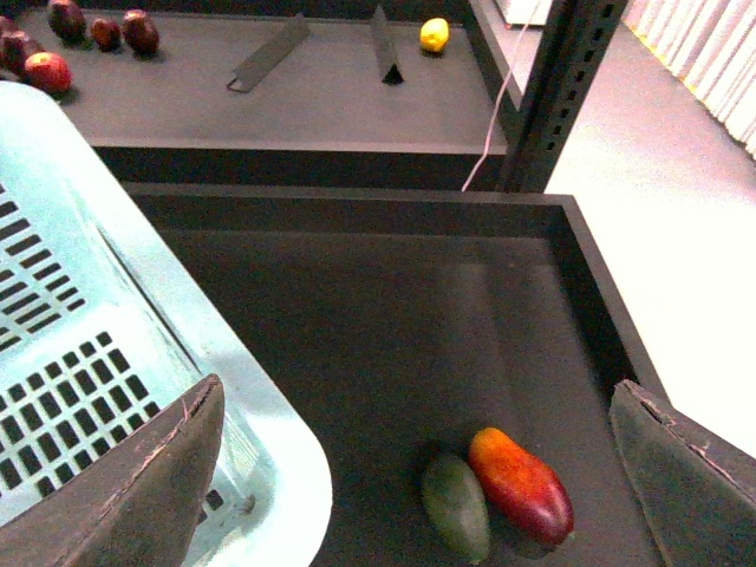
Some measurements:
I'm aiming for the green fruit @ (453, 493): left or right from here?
right

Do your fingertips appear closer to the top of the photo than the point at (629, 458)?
yes

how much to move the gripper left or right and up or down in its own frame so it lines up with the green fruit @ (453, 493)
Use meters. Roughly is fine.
0.06 meters to the right; 0.32 meters down

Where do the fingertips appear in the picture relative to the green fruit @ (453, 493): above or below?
above

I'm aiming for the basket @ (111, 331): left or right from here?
left

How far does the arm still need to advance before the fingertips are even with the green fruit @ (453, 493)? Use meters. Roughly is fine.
0.21 meters

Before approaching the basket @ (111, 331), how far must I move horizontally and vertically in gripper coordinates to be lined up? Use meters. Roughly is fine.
0.23 meters to the left; 0.15 meters down

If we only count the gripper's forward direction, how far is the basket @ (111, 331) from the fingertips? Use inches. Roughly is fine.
9 inches

